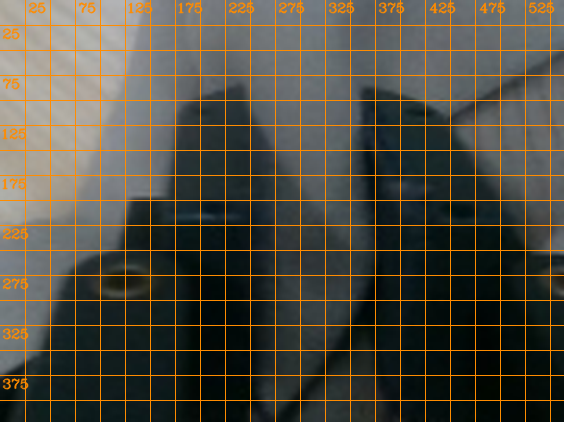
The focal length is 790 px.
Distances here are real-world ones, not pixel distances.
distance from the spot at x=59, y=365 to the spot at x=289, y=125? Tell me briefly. About 4.4 cm, straight-line.
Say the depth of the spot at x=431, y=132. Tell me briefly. Its depth is about 8.8 cm.
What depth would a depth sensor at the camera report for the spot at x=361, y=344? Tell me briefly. 9.1 cm from the camera.
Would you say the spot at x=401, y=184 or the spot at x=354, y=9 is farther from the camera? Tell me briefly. The spot at x=354, y=9, by depth.
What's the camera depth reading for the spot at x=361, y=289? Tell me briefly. I'd estimate 9.0 cm.
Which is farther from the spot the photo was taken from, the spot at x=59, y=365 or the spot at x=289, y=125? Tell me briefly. The spot at x=289, y=125 is further away.
